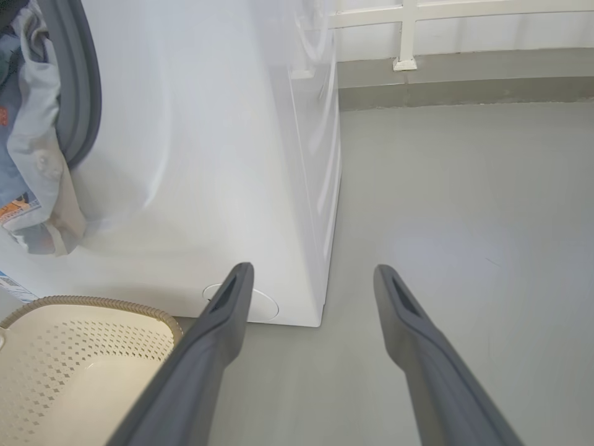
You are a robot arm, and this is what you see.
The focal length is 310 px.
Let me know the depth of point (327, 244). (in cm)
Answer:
About 47.0 centimetres
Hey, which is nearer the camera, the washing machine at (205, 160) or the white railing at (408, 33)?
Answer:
The washing machine
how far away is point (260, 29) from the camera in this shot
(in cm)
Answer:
About 17.4 centimetres
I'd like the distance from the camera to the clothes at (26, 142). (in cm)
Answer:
About 27.2 centimetres
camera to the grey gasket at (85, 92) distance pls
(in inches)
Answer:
About 9.4 inches
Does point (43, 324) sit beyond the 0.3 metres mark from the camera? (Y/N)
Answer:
Y
